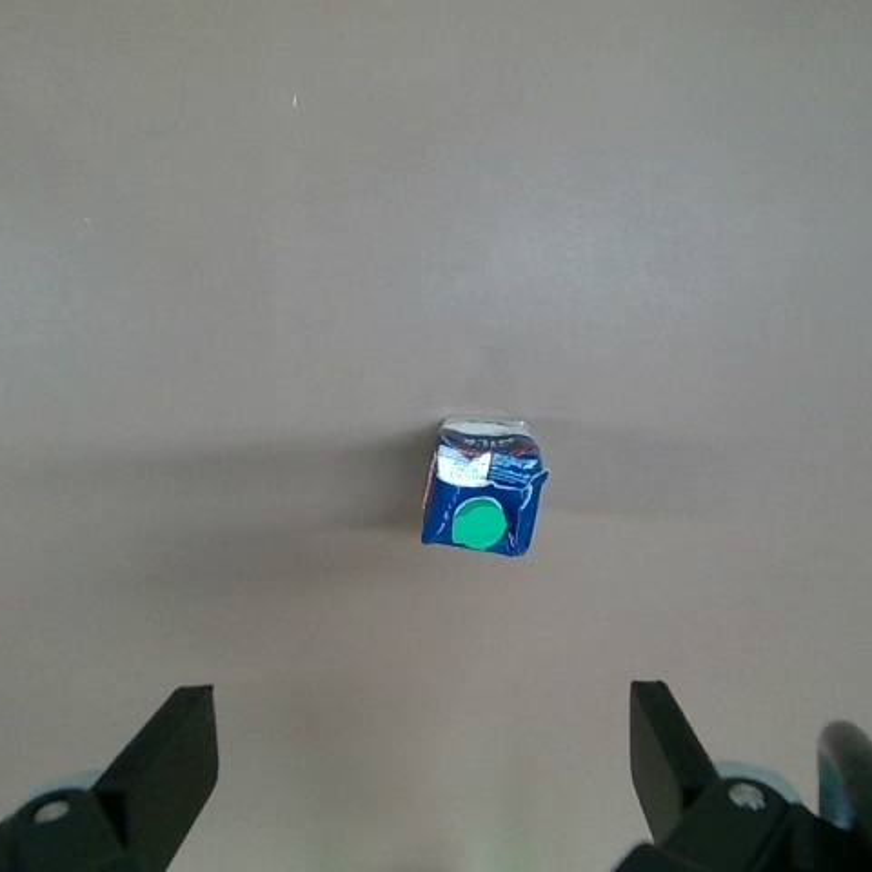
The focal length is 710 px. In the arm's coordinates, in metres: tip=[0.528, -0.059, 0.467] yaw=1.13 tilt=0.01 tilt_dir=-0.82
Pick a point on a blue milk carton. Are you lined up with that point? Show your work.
Blue milk carton: pixel (487, 471)
Where the gripper would land: (449, 480)
Error right in the picture ≈ 0.023 m
Error up in the picture ≈ 0.005 m
Picture right, in the arm's axes = (cos(yaw), sin(yaw)) = (cos(1.13), sin(1.13)) = (0.427, 0.904)
Picture up, in the arm's axes = (-sin(yaw), cos(yaw)) = (-0.904, 0.427)
Move = error right × picture right + error up × picture up = 0.023 × (0.427, 0.904) + 0.005 × (-0.904, 0.427) = (0.005, 0.023) m
Target = tip + move = (0.528, -0.059) + (0.005, 0.023) = (0.533, -0.036) m
Length of the move = √(0.005² + 0.023²) = 0.024 m
Lined up (within 0.02 m)? 0.024 ≥ 0.02, so no
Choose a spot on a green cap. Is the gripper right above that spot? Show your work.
Green cap: pixel (478, 518)
Where the gripper would land: (449, 480)
Error right in the picture ≈ 0.017 m
Error up in the picture ≈ -0.024 m
Picture right, in the arm's axes = (cos(yaw), sin(yaw)) = (cos(1.13), sin(1.13)) = (0.427, 0.904)
Picture up, in the arm's axes = (-sin(yaw), cos(yaw)) = (-0.904, 0.427)
Move = error right × picture right + error up × picture up = 0.017 × (0.427, 0.904) + (-0.024) × (-0.904, 0.427) = (0.029, 0.005) m
Target = tip + move = (0.528, -0.059) + (0.029, 0.005) = (0.557, -0.054) m
Length of the move = √(0.029² + 0.005²) = 0.029 m
Lined up (within 0.02 m)? 0.029 ≥ 0.02, so no
